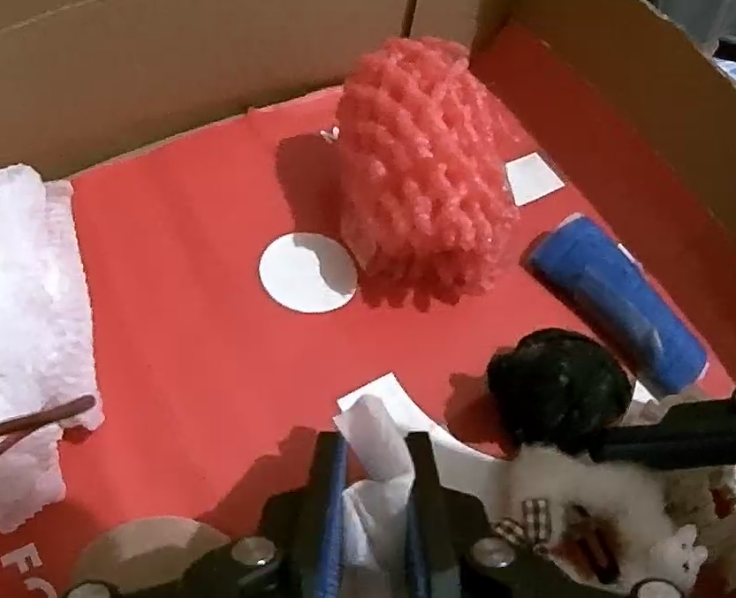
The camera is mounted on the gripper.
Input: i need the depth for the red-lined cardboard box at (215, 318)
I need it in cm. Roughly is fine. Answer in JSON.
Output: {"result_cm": 16}
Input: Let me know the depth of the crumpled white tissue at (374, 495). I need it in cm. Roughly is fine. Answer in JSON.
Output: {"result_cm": 11}
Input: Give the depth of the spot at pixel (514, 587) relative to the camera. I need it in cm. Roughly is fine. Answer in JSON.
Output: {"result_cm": 7}
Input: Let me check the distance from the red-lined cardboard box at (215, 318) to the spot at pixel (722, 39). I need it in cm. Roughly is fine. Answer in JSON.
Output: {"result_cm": 97}
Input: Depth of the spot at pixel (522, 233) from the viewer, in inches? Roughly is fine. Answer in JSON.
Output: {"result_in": 8}
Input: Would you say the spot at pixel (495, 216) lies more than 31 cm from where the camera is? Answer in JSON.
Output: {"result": false}
